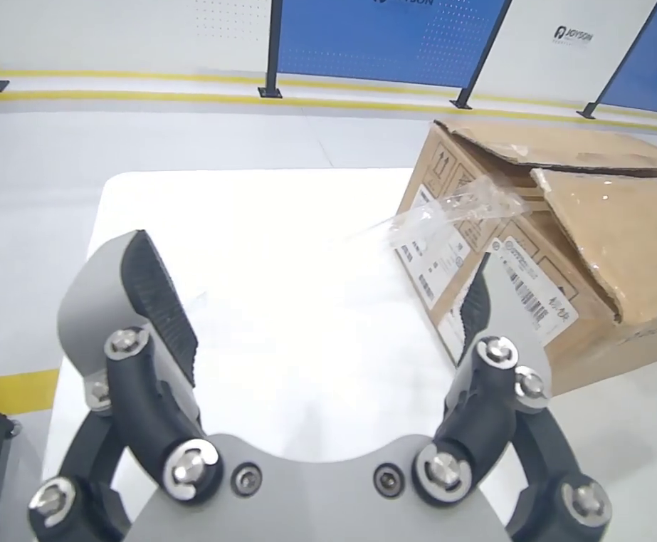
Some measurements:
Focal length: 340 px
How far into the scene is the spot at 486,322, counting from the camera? Approximately 98 millimeters
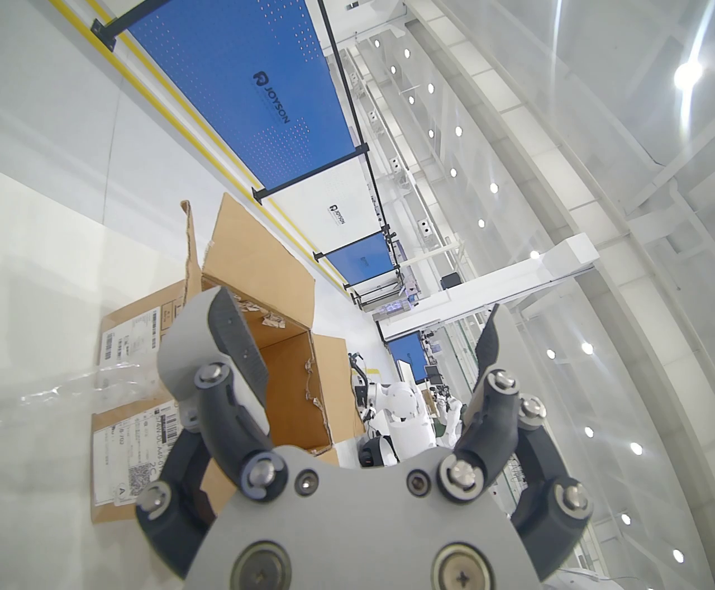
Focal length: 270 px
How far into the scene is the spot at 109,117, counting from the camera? Approximately 1180 millimeters
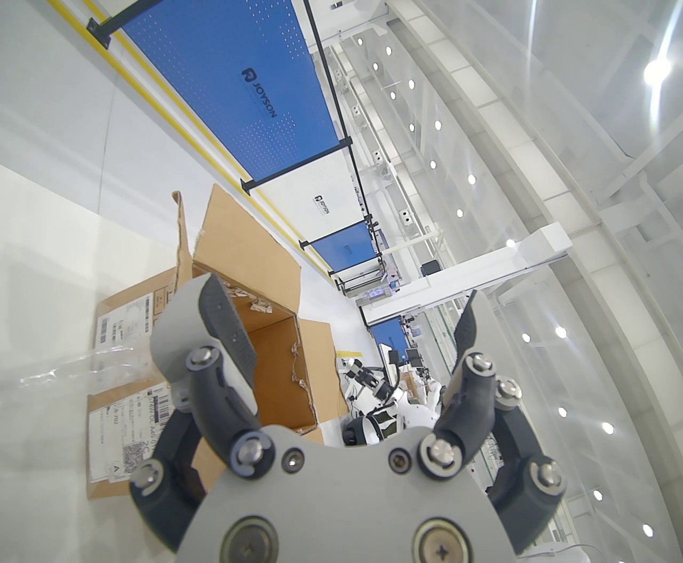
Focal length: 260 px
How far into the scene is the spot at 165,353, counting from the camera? Approximately 82 millimeters
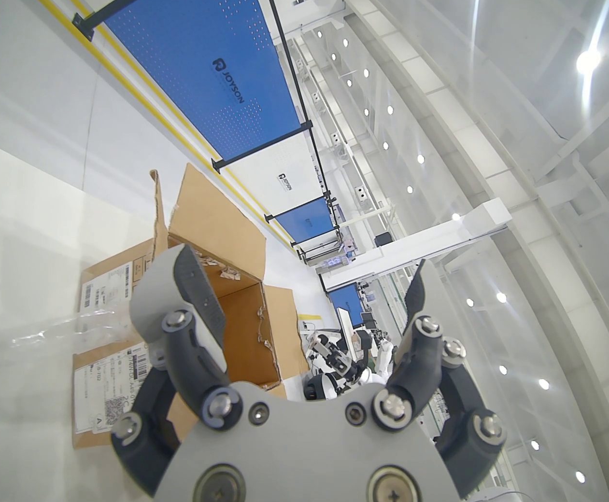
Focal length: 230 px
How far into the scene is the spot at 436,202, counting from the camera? Approximately 5922 millimeters
